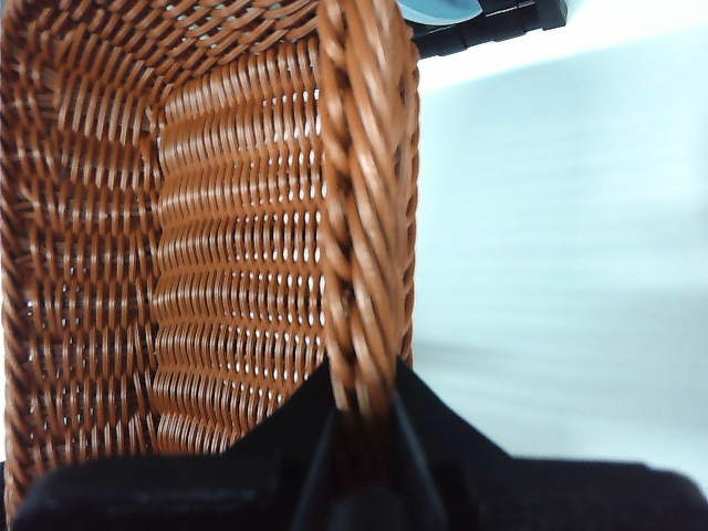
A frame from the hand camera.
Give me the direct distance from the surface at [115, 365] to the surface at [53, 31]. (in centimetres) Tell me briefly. roughly 15.1cm
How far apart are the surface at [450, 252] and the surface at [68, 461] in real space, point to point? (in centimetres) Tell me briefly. Straight line: 24.9cm.
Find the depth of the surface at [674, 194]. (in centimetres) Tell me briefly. Approximately 28.0cm.
